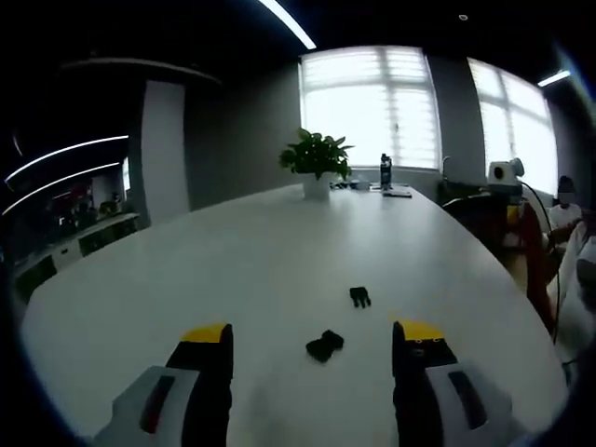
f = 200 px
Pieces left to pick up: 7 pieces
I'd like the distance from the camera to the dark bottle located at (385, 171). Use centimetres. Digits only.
119

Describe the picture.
A gripper with yellow-tipped jaws is over a large white table with two small black pieces on it, and a plant and bright windows are in the background.

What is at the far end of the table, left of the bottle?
A green potted plant

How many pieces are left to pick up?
7 pieces

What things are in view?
Table, potted plant, bottle, two small black pieces, windows, gripper jaws, person

